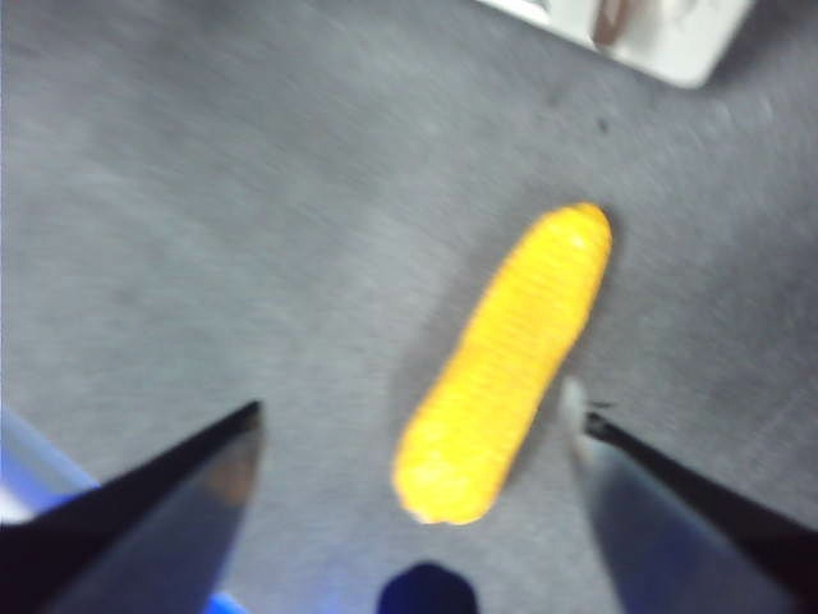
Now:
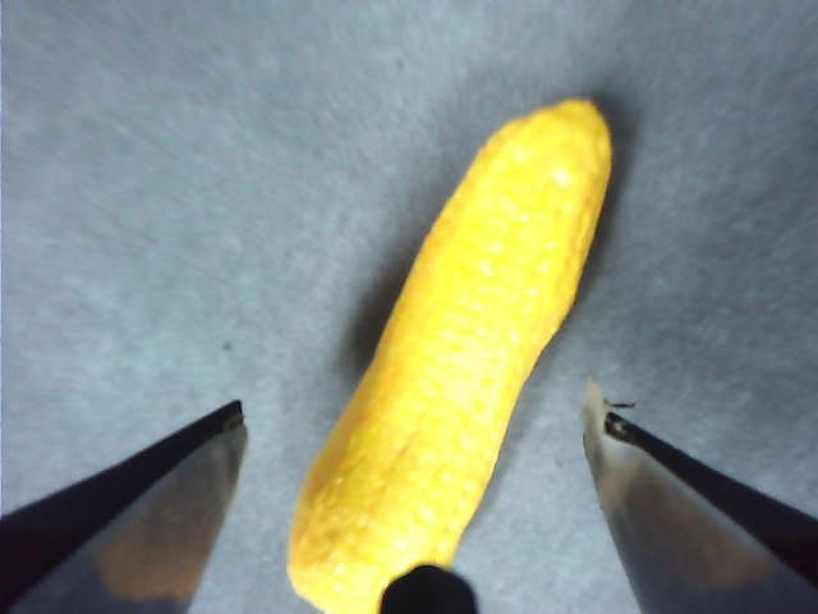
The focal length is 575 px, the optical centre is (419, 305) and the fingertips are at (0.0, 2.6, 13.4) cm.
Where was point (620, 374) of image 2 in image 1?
[618, 378]
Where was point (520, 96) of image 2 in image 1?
[555, 201]
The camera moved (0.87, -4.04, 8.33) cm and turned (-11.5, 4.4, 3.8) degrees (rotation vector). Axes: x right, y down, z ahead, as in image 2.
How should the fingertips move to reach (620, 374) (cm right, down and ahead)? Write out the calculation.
In image 1: (618, 378)
Lens distortion: small
Without the rotation = (618, 378) rotated by (11.5, -4.4, -3.8) degrees = (570, 250)
Disparity in y = 250 - 374 = -124 px
Pixels from centre = 250 - 305 = -55 px
Depth = (focal length × move down - pixels from centre × move ahead) / disparity = (575 × (-4.04) - (-55) × 8.33) / (-124) = (-2323 - (-458.15)) / (-124) = -1864.85 / (-124) = 15.0 cm
Right of the camera = (x - centre x) × depth / focal length = (620 - 419) × 15.0 / 575 = 5.2 cm
Down from the camera = (y - centre y) × depth / focal length = (374 - 305) × 15.0 / 575 = 1.8 cm
Offset = (right, down, depth) - fingertips = (5.2, 1.8, 15.0) - (0.0, 2.6, 13.4) = (5.2, -0.8, 1.6) cm
Between the fingers? no
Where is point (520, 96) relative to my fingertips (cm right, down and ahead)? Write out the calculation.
In image 1: (555, 201)
Lens distortion: small
Without the rotation = (555, 201) rotated by (11.5, -4.4, -3.8) degrees = (504, 70)
Disparity in y = 70 - 96 = -26 px
Pixels from centre = 70 - 305 = -235 px
Depth = (focal length × move down - pixels from centre × move ahead) / disparity = (575 × (-4.04) - (-235) × 8.33) / (-26) = (-2323 - (-1957.55)) / (-26) = -365.45 / (-26) = 14.1 cm
Right of the camera = (x - centre x) × depth / focal length = (520 - 419) × 14.1 / 575 = 2.5 cm
Down from the camera = (y - centre y) × depth / focal length = (96 - 305) × 14.1 / 575 = -5.1 cm
Offset = (right, down, depth) - fingertips = (2.5, -5.1, 14.1) - (0.0, 2.6, 13.4) = (2.5, -7.7, 0.7) cm
Between the fingers? no
